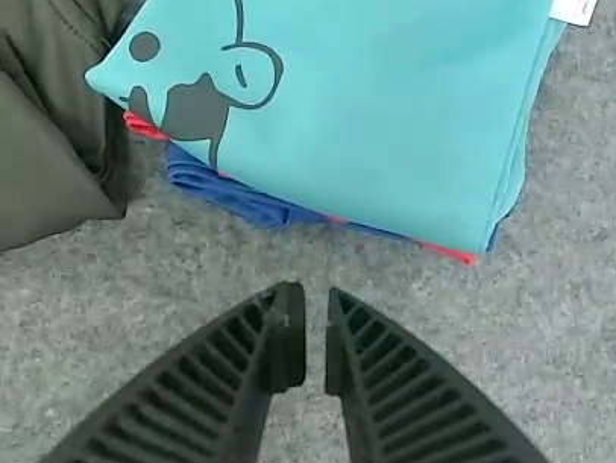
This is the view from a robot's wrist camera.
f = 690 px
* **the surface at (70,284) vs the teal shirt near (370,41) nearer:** The teal shirt near (370,41)
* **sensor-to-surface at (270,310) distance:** 12.7 cm
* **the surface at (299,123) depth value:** 22.7 cm
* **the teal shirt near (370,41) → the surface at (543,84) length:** 12.4 cm
